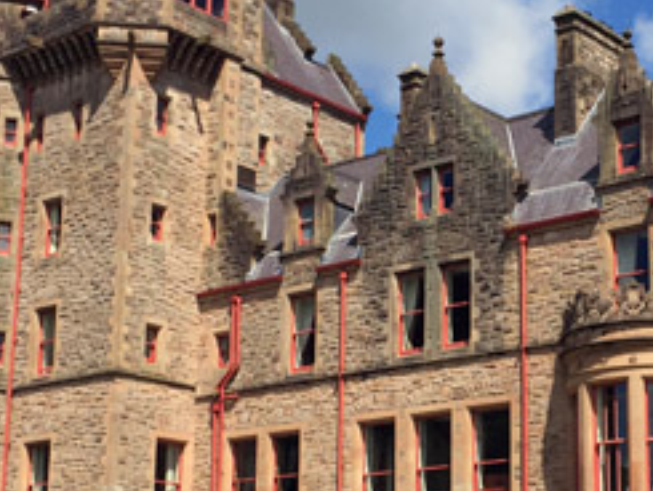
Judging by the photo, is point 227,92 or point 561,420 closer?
point 561,420

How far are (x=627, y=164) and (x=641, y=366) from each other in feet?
18.7

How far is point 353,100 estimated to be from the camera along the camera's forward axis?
4934 centimetres

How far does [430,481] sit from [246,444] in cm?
667

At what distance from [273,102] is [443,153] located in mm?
10300

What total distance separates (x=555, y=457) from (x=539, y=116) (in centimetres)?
1076

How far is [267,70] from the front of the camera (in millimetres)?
44805

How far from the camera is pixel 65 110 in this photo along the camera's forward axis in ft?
141

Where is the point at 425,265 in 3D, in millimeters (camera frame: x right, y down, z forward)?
(2642, 531, 36108)

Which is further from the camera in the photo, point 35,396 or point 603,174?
point 35,396

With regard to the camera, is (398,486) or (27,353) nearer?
(398,486)

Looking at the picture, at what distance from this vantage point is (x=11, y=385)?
4170 centimetres

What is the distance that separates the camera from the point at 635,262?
32.1 metres

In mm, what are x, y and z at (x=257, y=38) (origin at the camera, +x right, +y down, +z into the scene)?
(-2175, -6636, 44627)

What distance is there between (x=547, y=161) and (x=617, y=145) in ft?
9.56

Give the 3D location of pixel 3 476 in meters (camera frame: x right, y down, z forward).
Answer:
(-9.53, 6.88, 41.03)

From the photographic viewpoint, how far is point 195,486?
40.1 m

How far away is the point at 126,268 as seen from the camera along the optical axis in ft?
131

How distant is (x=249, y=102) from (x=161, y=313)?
7.77 metres

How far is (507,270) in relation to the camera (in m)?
34.2

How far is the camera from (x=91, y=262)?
40.6 meters
